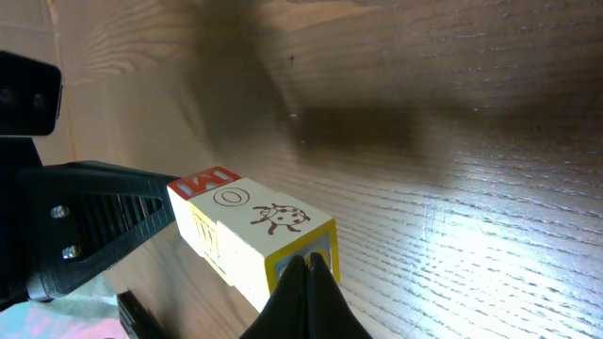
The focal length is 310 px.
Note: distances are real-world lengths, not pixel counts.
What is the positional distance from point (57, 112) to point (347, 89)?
0.572 feet

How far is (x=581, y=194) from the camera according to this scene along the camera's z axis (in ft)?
0.333

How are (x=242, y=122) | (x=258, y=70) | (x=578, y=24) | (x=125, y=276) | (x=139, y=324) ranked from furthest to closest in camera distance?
(x=125, y=276)
(x=139, y=324)
(x=242, y=122)
(x=258, y=70)
(x=578, y=24)

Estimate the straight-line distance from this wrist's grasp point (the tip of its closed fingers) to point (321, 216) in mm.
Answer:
25

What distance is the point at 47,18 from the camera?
72.3cm

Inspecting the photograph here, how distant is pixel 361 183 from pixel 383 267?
46mm

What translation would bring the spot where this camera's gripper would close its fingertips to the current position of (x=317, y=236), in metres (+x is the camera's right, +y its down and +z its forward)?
(0.007, -0.011, 0.010)

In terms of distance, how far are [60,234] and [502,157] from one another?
20.4 centimetres

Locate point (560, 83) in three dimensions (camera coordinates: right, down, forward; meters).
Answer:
(0.088, -0.028, 0.101)

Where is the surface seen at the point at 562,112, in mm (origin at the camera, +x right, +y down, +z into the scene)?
(89, -19, 102)

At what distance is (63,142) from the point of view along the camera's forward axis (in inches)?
30.86

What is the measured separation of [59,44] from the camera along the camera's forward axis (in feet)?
2.361

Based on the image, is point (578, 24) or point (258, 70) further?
point (258, 70)

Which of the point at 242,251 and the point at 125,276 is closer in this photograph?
the point at 242,251

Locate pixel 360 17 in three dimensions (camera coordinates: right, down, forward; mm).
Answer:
(30, -75, 151)

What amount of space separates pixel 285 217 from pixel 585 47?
4.41 inches

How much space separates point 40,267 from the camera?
15.0 cm

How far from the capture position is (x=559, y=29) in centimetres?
10.0

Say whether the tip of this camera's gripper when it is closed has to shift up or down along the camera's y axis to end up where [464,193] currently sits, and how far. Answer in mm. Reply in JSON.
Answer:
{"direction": "up", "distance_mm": 24}

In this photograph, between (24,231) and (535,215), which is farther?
(24,231)

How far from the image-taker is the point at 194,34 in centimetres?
26.7

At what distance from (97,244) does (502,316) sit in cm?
19.3

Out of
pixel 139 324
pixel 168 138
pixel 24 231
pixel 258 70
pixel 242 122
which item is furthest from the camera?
pixel 139 324

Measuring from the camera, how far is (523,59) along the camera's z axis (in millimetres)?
107

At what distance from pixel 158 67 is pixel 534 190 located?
34.7 cm

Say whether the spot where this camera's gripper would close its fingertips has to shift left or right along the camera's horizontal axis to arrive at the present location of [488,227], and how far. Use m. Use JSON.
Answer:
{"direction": "right", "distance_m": 0.077}

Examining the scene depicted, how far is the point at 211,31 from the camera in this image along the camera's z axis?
0.814 ft
